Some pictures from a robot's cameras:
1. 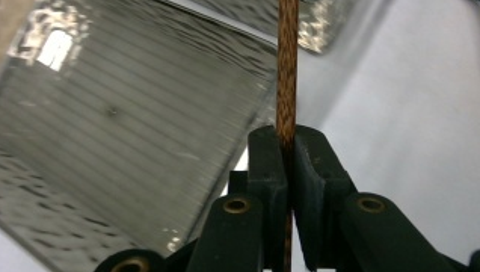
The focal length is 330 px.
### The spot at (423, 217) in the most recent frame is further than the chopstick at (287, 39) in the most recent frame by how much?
About 11.2cm.

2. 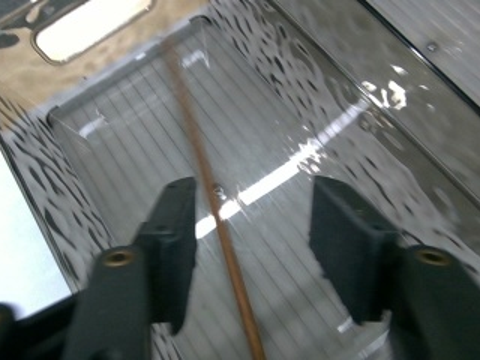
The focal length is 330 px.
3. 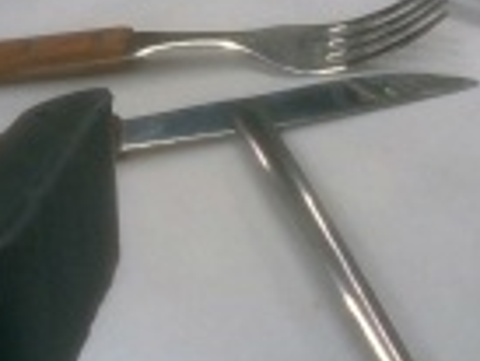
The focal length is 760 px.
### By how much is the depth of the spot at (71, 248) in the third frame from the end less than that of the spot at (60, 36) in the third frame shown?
6.3cm.

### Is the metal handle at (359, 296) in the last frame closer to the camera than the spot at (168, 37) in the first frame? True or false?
True.

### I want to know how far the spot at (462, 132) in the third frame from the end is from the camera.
About 19.8cm.

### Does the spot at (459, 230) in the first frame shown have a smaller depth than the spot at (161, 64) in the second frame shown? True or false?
True.

